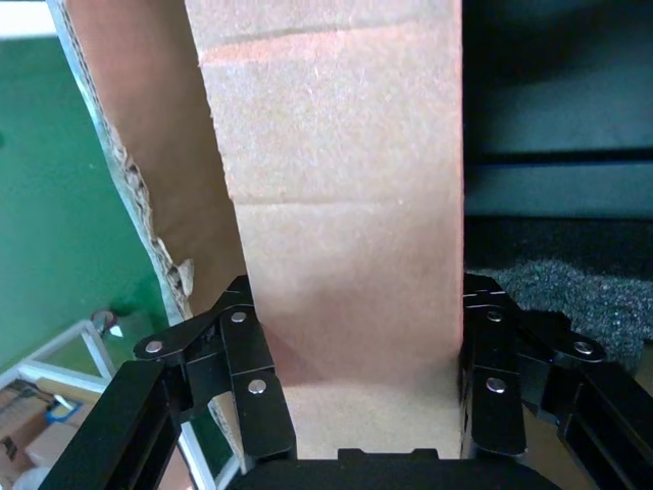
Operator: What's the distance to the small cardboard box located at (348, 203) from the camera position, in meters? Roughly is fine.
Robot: about 0.11 m
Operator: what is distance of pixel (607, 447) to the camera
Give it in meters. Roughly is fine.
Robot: about 0.09 m
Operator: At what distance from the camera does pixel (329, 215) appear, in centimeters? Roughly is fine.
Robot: about 11 cm
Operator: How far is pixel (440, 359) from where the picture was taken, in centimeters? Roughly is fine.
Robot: about 12 cm
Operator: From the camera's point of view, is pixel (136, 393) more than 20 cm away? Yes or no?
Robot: no
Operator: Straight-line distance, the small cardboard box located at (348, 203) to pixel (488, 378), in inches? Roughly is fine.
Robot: about 2 in
